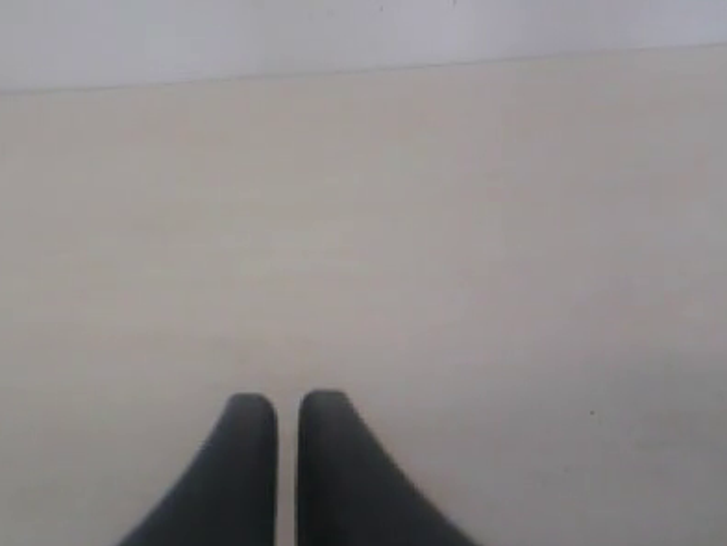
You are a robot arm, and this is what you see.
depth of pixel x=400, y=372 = 338 mm.
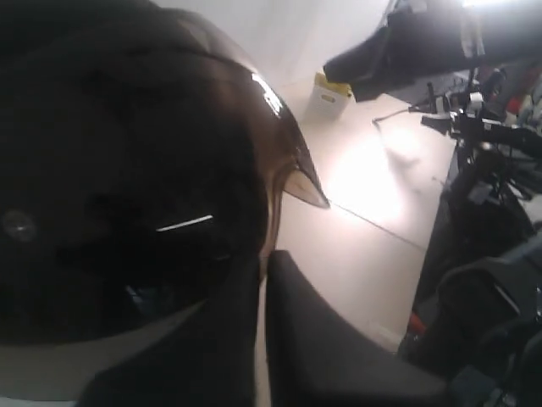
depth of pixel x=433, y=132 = 1558 mm.
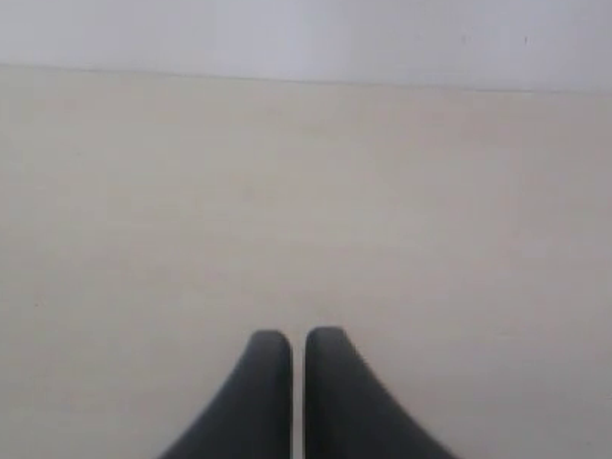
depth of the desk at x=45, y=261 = 373 mm.
